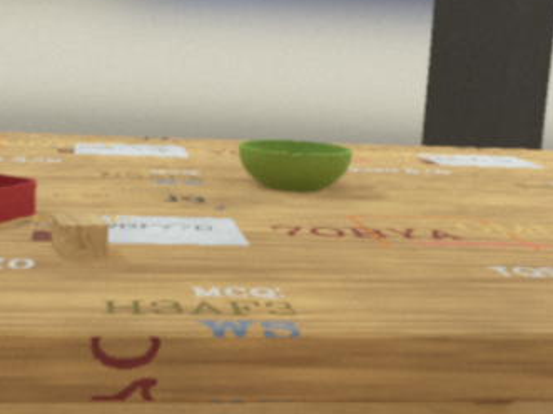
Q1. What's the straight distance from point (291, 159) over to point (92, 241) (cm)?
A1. 23.2

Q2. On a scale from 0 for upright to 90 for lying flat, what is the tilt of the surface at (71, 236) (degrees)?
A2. 0

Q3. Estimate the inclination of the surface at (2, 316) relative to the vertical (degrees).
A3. 90

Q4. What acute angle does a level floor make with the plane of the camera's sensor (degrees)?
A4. 79

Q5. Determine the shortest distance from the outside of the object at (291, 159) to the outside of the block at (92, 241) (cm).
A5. 20.4

